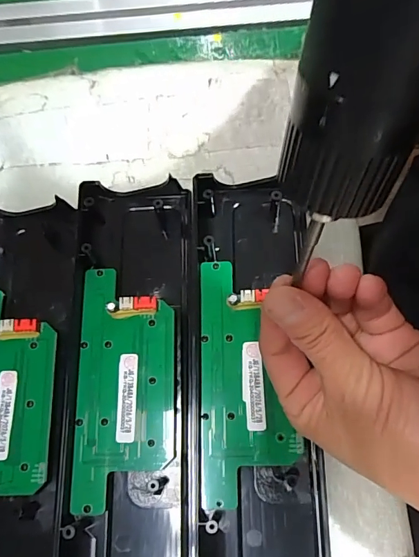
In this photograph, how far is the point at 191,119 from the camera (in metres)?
0.307

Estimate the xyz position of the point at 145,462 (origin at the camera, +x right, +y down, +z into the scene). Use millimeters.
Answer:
(-34, 98, 207)

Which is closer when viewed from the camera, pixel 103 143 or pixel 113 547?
pixel 113 547

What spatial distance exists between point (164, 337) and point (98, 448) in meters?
0.072

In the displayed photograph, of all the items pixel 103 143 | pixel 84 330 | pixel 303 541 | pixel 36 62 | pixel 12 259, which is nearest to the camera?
pixel 303 541

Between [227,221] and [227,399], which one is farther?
[227,221]

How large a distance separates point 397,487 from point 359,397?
0.040 meters

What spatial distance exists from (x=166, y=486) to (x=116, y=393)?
0.058 metres

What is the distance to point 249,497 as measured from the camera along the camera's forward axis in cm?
20.5

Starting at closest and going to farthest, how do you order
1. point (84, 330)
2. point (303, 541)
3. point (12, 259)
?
point (303, 541) < point (84, 330) < point (12, 259)

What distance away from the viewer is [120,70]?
1.063 ft

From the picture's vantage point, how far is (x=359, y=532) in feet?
0.643

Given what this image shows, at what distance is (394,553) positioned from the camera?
19.2cm

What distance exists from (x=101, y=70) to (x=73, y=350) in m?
0.209

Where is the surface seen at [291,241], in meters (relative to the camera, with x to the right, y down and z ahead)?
(0.051, -0.021, 0.264)

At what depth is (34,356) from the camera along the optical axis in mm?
234

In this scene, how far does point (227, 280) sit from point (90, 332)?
0.086 m

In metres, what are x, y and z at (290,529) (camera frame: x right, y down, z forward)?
(0.042, 0.131, 0.196)

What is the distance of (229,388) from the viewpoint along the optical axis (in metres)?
0.222

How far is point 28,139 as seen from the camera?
30.2 cm

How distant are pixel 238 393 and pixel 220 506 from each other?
0.060 metres

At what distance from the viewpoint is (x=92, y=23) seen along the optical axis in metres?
0.355

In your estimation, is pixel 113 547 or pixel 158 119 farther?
pixel 158 119
